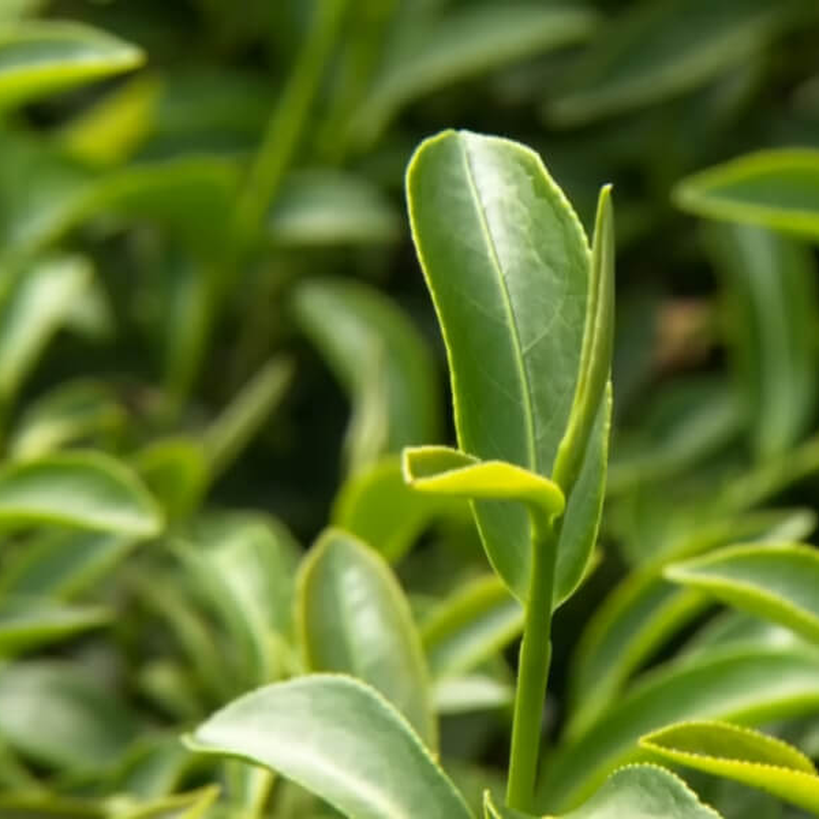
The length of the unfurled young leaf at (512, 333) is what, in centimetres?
5.2 cm
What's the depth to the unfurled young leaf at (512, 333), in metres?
0.290 m
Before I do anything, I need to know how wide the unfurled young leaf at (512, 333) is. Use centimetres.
1.7 cm
